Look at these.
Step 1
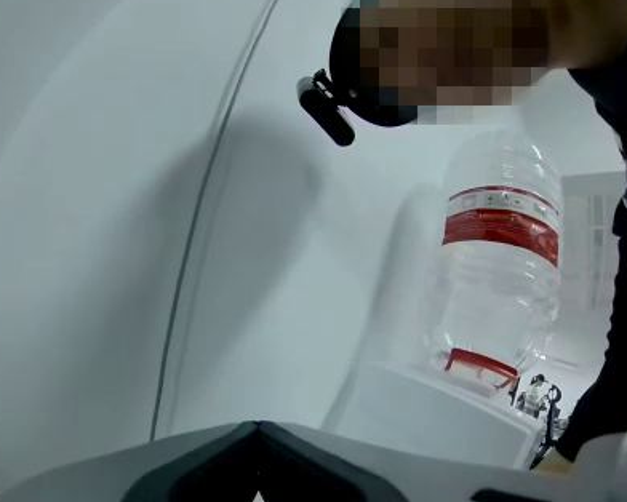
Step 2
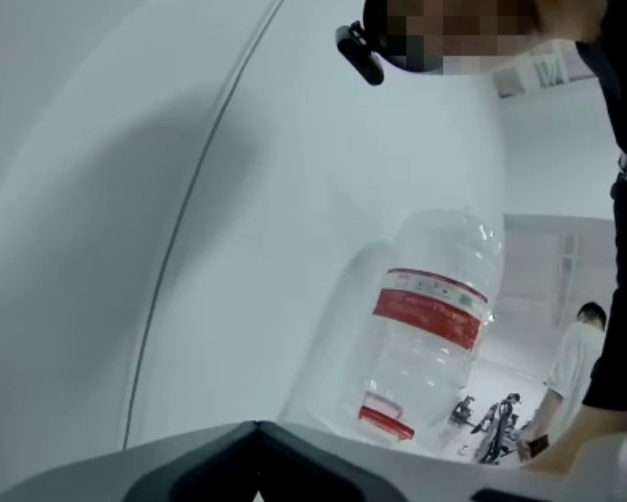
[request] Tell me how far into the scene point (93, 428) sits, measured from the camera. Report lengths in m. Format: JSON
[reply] {"result_m": 0.209}
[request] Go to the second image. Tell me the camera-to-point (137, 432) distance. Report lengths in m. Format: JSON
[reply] {"result_m": 0.253}
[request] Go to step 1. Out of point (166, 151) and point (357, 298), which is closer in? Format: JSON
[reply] {"result": "point (166, 151)"}
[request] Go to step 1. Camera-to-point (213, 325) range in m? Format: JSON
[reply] {"result_m": 0.277}
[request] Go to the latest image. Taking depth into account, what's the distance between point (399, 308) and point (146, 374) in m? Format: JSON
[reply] {"result_m": 0.457}
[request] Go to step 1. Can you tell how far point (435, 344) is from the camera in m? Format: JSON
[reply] {"result_m": 0.450}
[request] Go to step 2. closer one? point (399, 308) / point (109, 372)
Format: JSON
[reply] {"result": "point (109, 372)"}
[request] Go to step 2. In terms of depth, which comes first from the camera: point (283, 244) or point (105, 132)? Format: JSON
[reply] {"result": "point (105, 132)"}
